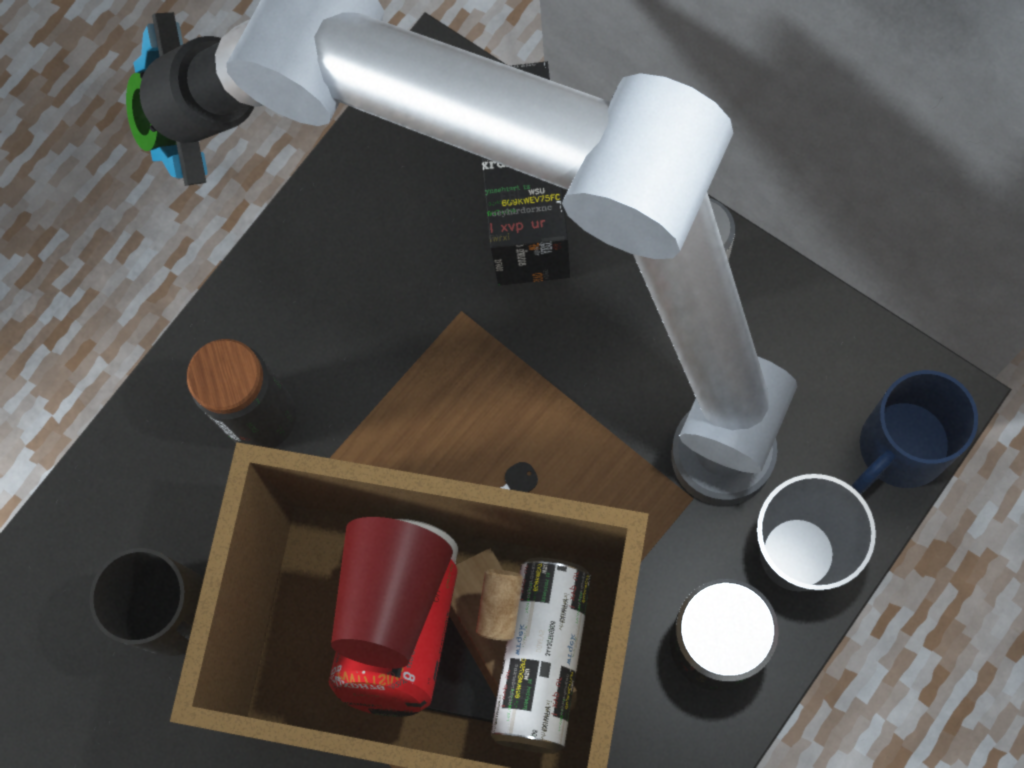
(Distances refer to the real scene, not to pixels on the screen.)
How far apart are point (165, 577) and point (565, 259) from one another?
1.375ft

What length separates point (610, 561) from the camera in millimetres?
1206

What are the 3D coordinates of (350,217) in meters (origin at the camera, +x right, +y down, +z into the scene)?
(-0.141, -0.145, 1.302)

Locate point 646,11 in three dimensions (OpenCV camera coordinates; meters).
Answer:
(0.134, -0.370, 1.483)

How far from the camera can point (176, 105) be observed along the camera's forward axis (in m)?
0.922

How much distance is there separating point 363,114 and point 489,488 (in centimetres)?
43.1

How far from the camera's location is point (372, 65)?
2.571 feet

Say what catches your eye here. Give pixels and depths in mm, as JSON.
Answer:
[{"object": "cup", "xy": [386, 589], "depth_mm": 1017}, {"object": "jar", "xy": [241, 393], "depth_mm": 1123}]

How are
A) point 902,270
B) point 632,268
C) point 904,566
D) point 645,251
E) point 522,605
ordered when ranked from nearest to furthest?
point 645,251
point 522,605
point 632,268
point 902,270
point 904,566

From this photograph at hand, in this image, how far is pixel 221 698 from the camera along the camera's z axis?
1102 millimetres

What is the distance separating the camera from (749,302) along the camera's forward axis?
1261mm

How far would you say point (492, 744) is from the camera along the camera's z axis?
3.848 ft

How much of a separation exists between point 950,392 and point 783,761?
2.882 feet

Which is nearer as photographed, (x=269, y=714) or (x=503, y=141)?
(x=503, y=141)

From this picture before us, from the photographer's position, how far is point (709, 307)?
33.70 inches

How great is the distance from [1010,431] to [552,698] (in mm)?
1144

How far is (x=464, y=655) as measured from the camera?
1184mm

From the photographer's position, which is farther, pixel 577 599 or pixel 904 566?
pixel 904 566
